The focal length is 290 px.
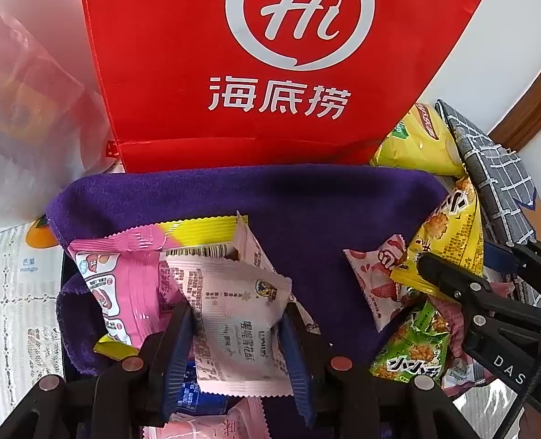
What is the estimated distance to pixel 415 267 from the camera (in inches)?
6.74

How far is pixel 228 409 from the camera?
0.13 metres

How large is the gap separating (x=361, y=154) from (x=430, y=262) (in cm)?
12.1

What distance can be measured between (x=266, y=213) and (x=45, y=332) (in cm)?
19.2

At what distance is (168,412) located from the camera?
63mm

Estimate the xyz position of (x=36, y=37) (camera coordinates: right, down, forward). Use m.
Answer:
(-0.180, -0.157, 0.134)

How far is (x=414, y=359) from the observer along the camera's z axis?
16.2 cm

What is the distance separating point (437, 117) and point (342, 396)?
383 millimetres

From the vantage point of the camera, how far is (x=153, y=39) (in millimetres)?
117

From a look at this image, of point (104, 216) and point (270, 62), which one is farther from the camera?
point (104, 216)

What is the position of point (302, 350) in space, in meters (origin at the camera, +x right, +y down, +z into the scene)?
(0.011, 0.042, 0.085)

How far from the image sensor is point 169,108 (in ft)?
0.53

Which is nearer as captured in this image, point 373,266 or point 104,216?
point 104,216

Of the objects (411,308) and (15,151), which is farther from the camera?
(411,308)

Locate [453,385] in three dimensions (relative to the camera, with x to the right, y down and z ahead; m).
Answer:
(0.146, 0.121, 0.155)

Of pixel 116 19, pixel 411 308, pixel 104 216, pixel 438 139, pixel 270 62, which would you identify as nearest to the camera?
pixel 116 19

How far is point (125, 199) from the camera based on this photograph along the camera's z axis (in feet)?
0.60

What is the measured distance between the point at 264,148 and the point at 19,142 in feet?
0.57

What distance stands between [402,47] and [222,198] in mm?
170

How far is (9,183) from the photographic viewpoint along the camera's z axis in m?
0.12

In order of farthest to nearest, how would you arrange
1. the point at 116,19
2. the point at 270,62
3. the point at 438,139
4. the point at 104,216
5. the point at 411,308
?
1. the point at 438,139
2. the point at 411,308
3. the point at 104,216
4. the point at 270,62
5. the point at 116,19

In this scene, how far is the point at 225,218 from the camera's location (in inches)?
5.82

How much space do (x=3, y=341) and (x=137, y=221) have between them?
0.15m
